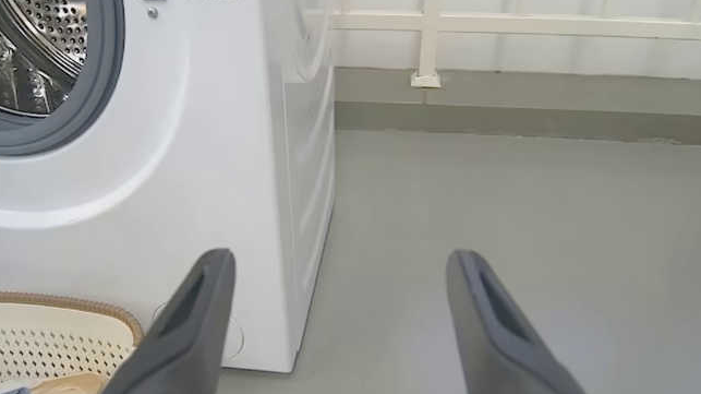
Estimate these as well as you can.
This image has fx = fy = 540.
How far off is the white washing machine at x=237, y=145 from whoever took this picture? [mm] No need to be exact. Roughly 468 mm.
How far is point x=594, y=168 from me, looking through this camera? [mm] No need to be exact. Roughly 1103 mm.
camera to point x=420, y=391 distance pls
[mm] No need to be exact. Roughly 644 mm.
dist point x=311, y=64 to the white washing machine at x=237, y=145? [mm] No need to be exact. Roughly 199 mm.
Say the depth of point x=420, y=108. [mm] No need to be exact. Roughly 1231 mm.
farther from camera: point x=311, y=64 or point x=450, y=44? Point x=450, y=44.
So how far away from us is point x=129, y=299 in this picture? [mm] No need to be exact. Roughly 590 mm.
